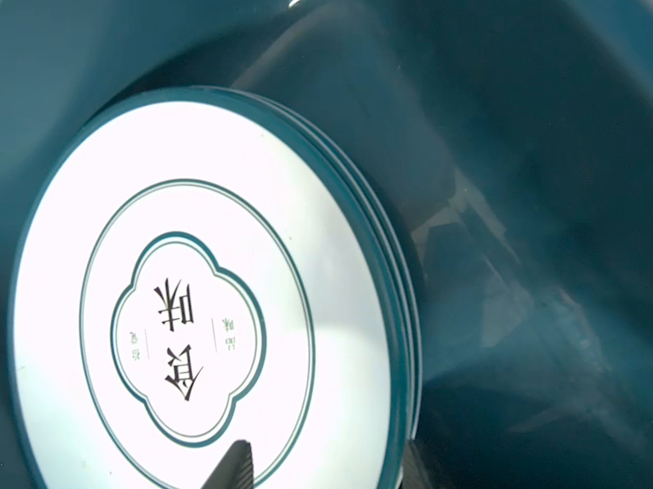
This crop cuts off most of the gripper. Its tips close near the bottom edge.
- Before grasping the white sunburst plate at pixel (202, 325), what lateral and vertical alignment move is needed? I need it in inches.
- 2 inches to the left / 0 inches up
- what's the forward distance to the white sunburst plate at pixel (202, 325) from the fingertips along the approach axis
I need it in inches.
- approx. 2 inches
